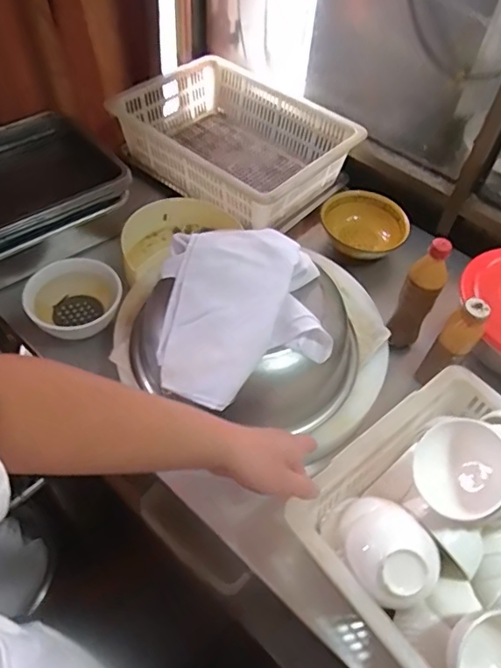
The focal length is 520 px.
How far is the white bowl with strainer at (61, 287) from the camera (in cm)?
93.3
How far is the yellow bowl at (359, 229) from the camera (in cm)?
111.1
